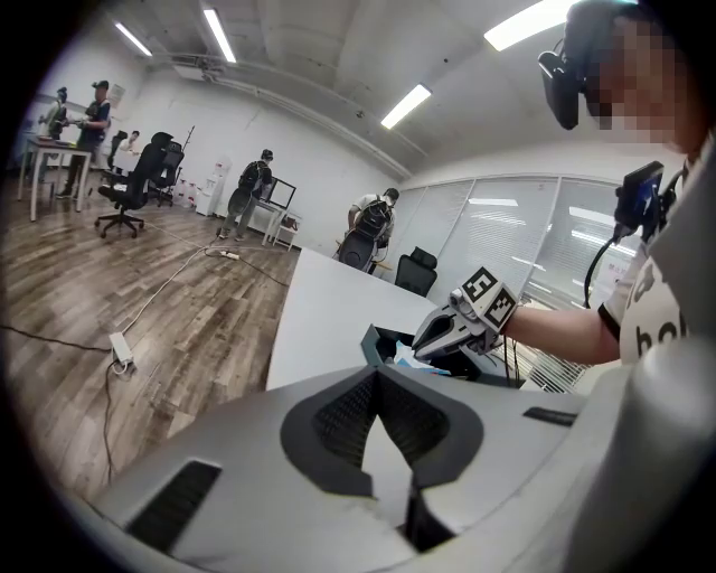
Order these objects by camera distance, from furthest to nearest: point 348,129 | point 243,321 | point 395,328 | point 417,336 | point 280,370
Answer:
point 348,129, point 243,321, point 395,328, point 417,336, point 280,370

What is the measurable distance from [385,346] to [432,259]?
5.839 ft

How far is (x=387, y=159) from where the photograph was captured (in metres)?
3.192

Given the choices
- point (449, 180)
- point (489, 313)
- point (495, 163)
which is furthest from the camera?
point (449, 180)

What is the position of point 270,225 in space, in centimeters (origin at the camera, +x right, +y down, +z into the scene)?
(-174.7, -101.9, 271.8)

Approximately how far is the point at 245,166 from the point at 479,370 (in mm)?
4453

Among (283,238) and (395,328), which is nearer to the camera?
(395,328)

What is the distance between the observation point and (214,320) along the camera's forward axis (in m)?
0.918

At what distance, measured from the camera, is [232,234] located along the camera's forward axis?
244.9 cm

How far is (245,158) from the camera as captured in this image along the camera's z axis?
2583mm

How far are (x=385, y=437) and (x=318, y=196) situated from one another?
13.089ft

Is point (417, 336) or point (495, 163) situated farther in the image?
point (495, 163)

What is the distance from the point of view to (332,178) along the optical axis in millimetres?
3361

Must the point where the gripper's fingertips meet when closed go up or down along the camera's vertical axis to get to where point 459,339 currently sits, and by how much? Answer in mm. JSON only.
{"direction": "down", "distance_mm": 40}

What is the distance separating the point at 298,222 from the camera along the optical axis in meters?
3.401

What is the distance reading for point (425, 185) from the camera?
2.898 metres

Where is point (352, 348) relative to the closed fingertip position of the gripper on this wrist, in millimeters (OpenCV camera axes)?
(-33, 66, 178)

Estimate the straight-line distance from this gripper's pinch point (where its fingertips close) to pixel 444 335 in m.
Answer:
0.205

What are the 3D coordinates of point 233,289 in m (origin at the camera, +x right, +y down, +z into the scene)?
(-1.244, 0.070, 1.329)

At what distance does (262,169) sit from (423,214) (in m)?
2.694

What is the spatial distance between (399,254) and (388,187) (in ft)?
6.797

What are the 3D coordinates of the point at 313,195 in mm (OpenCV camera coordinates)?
(-1159, -1889, 3350)

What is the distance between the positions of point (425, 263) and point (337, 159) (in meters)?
3.159

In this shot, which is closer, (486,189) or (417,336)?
(417,336)

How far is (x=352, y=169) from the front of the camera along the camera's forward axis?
343.2 centimetres

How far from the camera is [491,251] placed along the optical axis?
4.756 ft

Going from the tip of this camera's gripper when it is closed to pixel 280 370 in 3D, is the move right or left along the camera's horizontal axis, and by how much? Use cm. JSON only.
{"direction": "left", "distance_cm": 11.1}
